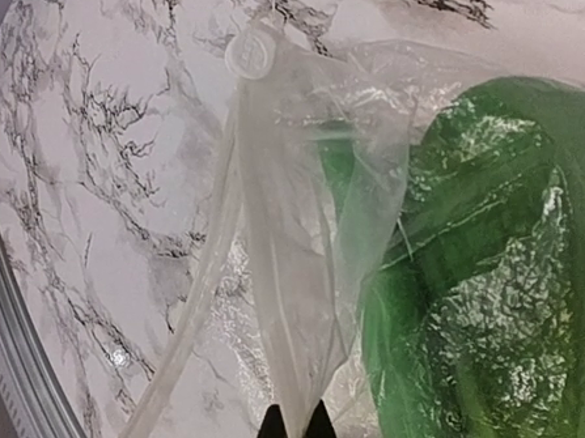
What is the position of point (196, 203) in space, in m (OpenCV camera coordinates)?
(-0.054, -0.009, 0.250)

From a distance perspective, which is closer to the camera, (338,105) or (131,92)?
(338,105)

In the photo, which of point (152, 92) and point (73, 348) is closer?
point (152, 92)

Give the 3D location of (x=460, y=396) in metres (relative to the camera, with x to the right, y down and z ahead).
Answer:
(0.062, 0.066, 0.151)

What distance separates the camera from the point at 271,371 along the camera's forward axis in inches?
8.42

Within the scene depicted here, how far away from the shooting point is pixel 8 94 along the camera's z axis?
42.9cm

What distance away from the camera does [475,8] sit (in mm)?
170

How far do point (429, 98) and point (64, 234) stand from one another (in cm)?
28.9

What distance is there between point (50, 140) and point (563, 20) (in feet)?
1.26

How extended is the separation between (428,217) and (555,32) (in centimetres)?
9.5

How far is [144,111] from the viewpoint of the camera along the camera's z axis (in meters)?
0.28

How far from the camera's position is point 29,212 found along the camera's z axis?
369 mm

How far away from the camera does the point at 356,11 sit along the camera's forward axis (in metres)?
0.20

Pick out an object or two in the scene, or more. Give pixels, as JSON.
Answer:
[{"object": "zip-top bag", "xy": [292, 224]}]

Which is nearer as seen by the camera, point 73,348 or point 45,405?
point 73,348

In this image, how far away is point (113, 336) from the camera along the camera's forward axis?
28.7 cm

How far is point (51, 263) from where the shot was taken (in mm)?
338

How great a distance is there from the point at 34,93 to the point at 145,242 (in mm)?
243
